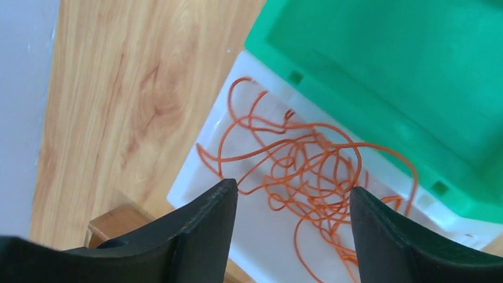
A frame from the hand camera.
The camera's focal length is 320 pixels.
the glossy plastic green bin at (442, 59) along-axis offset from fingertips - 95 millimeters
the glossy plastic green bin side-to-side offset relative to the gripper - right 95 millimeters
